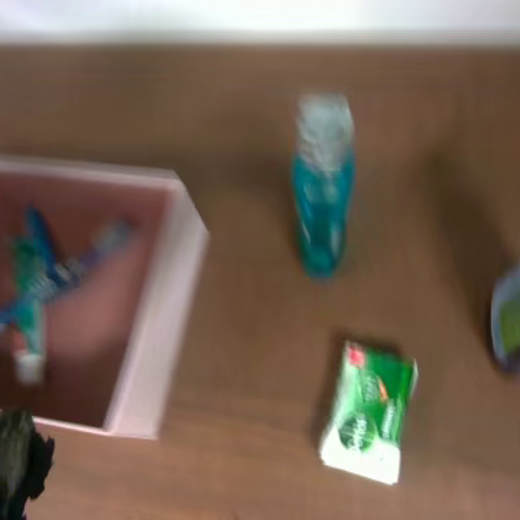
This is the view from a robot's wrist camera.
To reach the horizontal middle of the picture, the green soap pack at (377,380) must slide left.
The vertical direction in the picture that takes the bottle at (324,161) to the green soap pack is down.
